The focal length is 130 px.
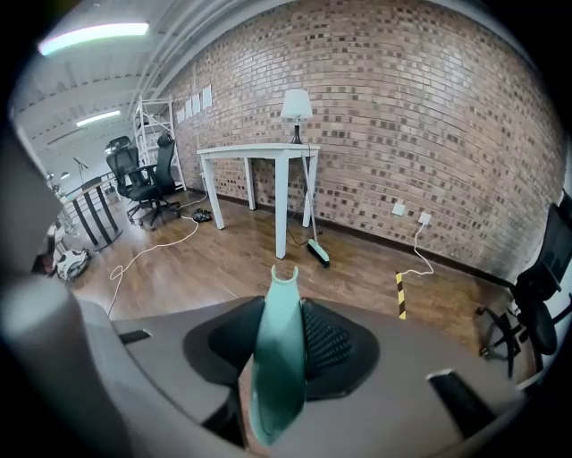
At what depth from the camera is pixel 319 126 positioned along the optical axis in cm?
89.7

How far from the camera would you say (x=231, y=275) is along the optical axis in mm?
821

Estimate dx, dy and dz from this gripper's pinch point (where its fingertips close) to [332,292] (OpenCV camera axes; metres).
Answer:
(0.288, 0.338, 0.628)

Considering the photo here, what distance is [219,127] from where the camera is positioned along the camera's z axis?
1.306m

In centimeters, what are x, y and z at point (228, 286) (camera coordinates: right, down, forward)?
(-35.5, 36.3, 75.1)

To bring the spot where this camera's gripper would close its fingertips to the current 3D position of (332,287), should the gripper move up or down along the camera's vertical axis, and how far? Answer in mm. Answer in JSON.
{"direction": "down", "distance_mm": 318}

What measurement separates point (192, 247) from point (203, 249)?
0.122 meters

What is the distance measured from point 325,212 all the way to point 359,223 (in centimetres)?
32.8

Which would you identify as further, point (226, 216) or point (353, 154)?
point (226, 216)

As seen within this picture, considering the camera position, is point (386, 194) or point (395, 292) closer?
point (395, 292)

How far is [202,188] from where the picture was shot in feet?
6.749

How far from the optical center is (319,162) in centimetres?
104.6

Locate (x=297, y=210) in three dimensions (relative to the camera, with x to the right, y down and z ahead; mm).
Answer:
(117, -180, 1393)

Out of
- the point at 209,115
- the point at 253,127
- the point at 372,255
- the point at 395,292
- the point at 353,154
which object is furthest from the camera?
the point at 209,115

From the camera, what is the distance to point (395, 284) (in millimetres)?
737

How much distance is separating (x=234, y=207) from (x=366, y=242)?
1.583m

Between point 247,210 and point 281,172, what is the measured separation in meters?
1.055

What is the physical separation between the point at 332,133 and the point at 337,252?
941 millimetres

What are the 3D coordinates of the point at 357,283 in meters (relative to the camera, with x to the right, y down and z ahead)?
(0.473, 0.364, 0.785)

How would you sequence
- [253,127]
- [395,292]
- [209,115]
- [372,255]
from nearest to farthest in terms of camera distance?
[395,292]
[372,255]
[253,127]
[209,115]

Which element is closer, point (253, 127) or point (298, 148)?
point (298, 148)

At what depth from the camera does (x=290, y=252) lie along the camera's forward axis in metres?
1.028

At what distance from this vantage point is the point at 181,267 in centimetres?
83.8

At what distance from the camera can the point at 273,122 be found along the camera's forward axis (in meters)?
1.033

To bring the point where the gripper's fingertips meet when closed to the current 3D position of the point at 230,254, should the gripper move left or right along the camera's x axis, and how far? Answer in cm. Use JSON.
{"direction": "left", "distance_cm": 42.5}

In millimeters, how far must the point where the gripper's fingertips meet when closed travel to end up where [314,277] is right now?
801

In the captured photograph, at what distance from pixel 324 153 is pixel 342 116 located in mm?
317
